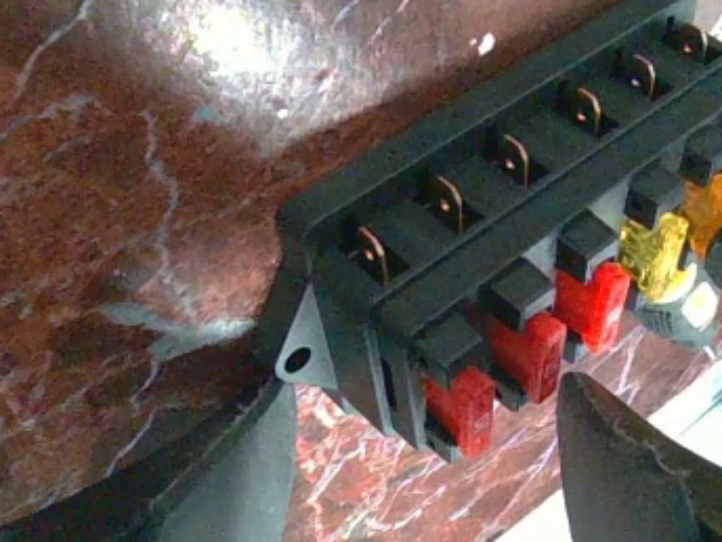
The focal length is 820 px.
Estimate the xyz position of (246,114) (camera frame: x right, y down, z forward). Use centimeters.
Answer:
(-1.5, -2.1, 11.1)

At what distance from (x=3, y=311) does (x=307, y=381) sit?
2.09 inches

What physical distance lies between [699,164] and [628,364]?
0.147 m

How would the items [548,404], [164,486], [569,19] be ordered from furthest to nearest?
1. [548,404]
2. [569,19]
3. [164,486]

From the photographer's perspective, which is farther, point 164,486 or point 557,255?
point 557,255

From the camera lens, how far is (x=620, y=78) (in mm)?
144

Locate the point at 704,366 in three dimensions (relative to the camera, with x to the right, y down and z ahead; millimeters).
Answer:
(147, 41, 339)

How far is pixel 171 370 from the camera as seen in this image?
0.130 metres

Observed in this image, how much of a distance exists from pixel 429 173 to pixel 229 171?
32 mm

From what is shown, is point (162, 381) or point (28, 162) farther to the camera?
point (162, 381)

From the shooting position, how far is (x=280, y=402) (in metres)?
0.133

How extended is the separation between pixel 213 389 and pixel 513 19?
0.259ft

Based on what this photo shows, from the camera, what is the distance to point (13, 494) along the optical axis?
0.124m

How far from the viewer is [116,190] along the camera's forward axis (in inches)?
4.13

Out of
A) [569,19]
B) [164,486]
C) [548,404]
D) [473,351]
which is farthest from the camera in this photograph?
[548,404]

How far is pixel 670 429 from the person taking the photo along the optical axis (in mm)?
360

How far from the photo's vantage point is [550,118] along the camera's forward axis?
0.138 meters

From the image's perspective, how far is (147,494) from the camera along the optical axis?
0.091m

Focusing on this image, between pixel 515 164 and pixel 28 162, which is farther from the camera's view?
pixel 515 164

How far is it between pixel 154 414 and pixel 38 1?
0.069 meters

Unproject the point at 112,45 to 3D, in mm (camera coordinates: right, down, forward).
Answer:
(-27, -25, 94)

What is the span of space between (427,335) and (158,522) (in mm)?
49

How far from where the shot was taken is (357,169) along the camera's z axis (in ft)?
0.416
